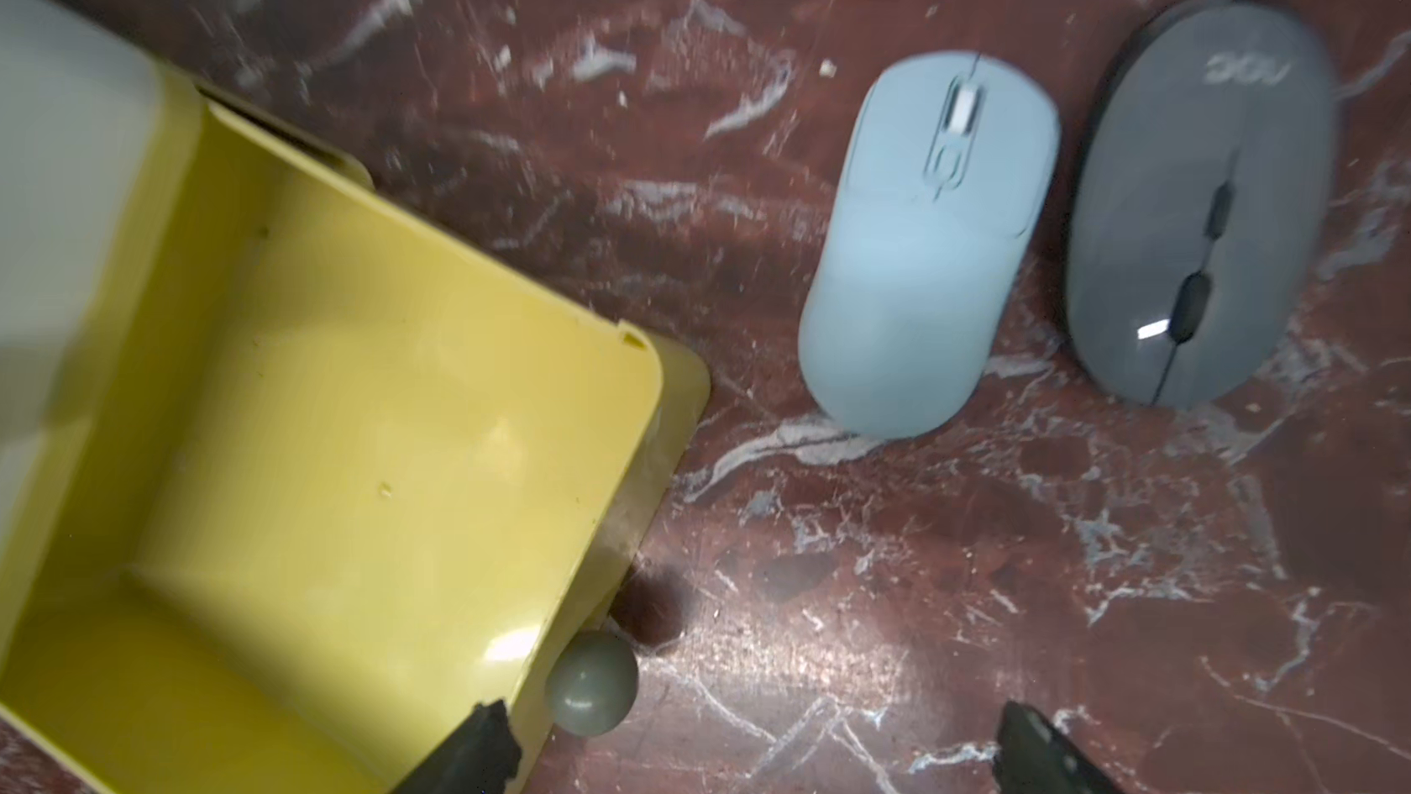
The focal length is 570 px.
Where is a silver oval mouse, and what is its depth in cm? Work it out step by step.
Position in the image: (957, 131)
Opposite edges: (832, 217), (1016, 273)
Size in the image = √((1016 − 832)² + (273 − 217)²) = 192 px
True size ≈ 5.4 cm
Depth = focal length × true size / size in the image = 570 × 5.4 / 192 = 16.0 cm
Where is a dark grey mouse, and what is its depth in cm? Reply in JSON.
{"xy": [1209, 159], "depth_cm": 14.7}
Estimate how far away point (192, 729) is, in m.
0.203
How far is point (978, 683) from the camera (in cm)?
18.7
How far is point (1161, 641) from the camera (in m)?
0.178
